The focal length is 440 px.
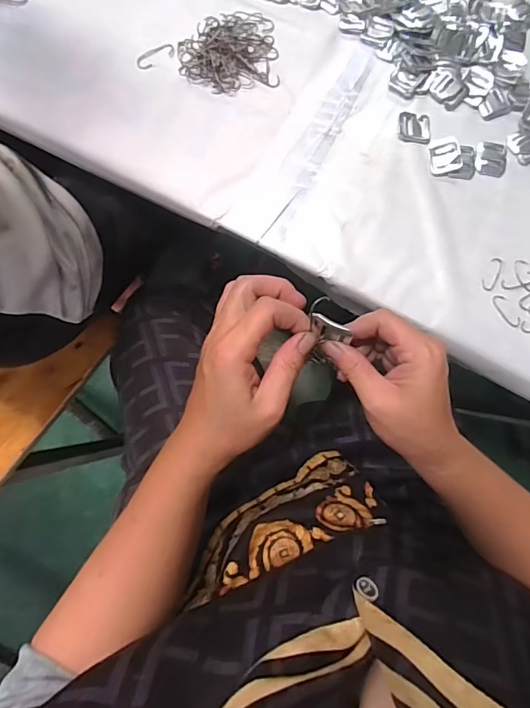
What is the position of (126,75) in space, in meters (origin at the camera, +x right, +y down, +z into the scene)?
(-0.147, -0.296, 0.442)

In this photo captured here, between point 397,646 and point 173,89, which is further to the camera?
point 173,89

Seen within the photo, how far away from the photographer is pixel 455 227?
40.5 centimetres

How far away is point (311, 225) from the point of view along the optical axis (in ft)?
1.365

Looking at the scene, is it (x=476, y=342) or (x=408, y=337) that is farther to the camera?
(x=476, y=342)

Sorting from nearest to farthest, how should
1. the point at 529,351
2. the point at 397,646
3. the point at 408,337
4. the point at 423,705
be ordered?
the point at 423,705 → the point at 397,646 → the point at 408,337 → the point at 529,351

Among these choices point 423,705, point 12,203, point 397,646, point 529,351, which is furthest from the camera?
point 12,203

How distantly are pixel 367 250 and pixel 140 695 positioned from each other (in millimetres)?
346

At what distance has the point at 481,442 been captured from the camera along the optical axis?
1240mm

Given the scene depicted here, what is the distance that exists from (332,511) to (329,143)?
342 millimetres

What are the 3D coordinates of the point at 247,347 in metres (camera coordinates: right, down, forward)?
(-0.009, -0.006, 0.276)

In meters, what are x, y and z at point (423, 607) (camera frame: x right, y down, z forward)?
(0.083, 0.127, 0.243)

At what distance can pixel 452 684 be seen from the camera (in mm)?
200

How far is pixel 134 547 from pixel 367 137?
404mm

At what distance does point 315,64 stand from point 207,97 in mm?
121

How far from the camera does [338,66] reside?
0.424 meters

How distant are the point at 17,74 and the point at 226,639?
1.766 feet

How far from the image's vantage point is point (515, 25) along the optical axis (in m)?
0.408

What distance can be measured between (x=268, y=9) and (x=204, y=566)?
0.553m

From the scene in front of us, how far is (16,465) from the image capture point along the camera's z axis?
23.85 inches

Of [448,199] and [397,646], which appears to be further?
[448,199]

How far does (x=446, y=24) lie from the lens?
1.299ft

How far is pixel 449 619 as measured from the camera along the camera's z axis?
0.235m
